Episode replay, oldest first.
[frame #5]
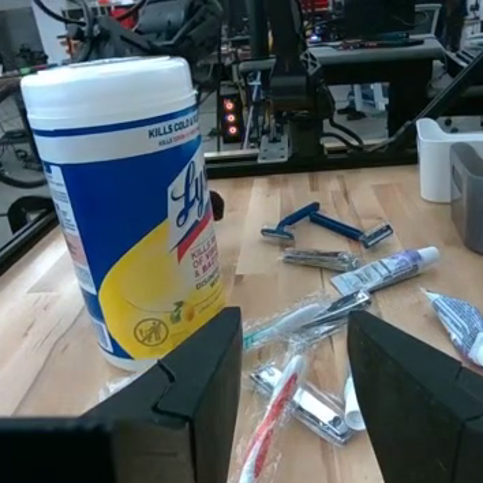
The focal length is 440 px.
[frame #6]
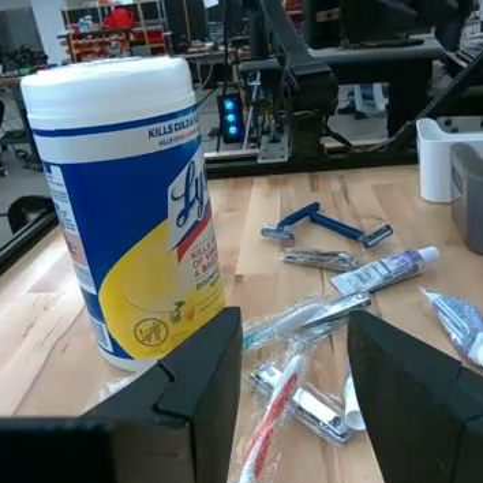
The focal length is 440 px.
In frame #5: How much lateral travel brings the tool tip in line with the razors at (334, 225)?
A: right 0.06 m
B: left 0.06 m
A
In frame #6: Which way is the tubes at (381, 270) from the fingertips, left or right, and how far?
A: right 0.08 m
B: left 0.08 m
A
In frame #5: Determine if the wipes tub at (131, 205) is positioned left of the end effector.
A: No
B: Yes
B
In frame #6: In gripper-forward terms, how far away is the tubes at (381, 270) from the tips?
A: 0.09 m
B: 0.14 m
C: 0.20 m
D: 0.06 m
C
